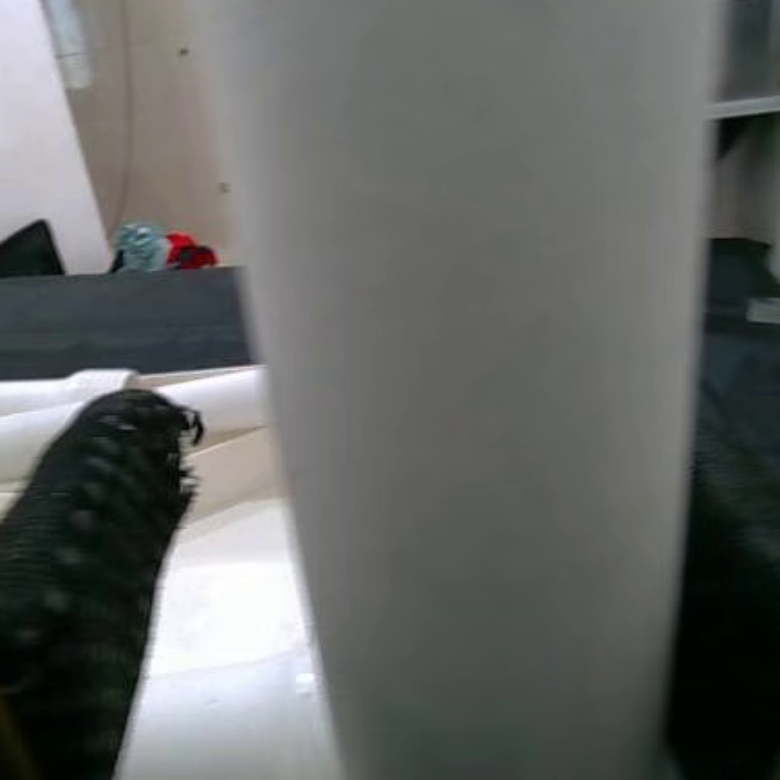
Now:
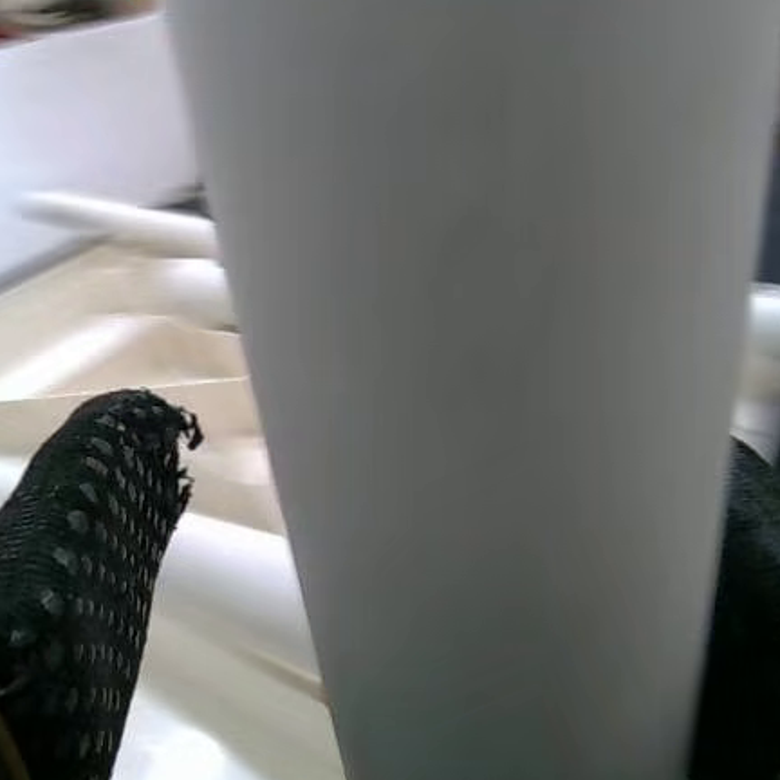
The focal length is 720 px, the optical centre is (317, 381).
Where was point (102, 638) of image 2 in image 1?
on the gripper
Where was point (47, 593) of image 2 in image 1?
on the gripper
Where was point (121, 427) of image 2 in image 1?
on the gripper
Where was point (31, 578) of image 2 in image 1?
on the gripper
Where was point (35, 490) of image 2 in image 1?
on the gripper
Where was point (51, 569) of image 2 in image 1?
on the gripper
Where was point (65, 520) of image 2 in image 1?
on the gripper
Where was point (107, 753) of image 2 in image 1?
on the gripper
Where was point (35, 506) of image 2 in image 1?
on the gripper
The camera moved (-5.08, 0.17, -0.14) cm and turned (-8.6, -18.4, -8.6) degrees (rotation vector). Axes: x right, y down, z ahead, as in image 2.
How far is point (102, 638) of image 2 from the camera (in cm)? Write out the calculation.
Match in image 1: it moves with the camera, so can't triangulate
Depth by eye: about 6.4 cm
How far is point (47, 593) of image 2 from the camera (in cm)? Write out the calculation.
Match in image 1: it moves with the camera, so can't triangulate
Depth by eye: about 5.9 cm
